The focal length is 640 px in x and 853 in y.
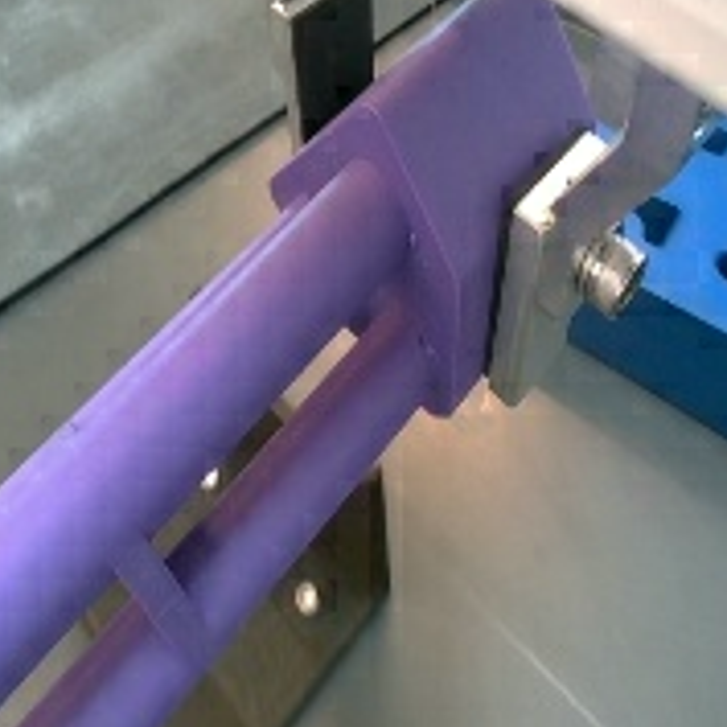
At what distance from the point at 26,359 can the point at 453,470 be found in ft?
0.872

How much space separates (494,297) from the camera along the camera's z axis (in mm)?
126

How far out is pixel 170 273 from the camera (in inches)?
16.99

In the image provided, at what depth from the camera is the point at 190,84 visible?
1.595 ft

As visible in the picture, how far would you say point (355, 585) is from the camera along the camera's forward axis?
11.57 inches

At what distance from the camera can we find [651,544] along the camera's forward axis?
0.985 ft

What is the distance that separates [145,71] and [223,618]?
429 mm

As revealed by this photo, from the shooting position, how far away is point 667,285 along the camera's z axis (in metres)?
0.319

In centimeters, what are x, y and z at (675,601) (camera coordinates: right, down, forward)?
(14.3, 8.2, 28.5)

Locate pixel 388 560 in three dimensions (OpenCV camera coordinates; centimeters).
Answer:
(1.1, 6.6, 28.2)

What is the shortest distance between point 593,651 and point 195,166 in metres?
0.367

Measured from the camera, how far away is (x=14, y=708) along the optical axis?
0.292m

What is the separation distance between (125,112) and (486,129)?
1.336 ft

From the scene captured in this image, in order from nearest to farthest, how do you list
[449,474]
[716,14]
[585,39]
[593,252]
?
[716,14] → [593,252] → [449,474] → [585,39]

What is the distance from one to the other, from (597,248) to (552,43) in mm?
35

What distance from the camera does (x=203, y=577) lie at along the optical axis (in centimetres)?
11.1

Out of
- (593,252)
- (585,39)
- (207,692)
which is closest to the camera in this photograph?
(593,252)

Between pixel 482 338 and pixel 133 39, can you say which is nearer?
pixel 482 338

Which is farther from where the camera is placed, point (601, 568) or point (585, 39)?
point (585, 39)

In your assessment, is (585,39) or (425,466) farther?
(585,39)

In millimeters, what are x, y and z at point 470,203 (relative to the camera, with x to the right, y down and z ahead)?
(20, -22, 116)

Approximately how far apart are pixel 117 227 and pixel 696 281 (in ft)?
1.214

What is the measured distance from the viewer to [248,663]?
0.918 ft
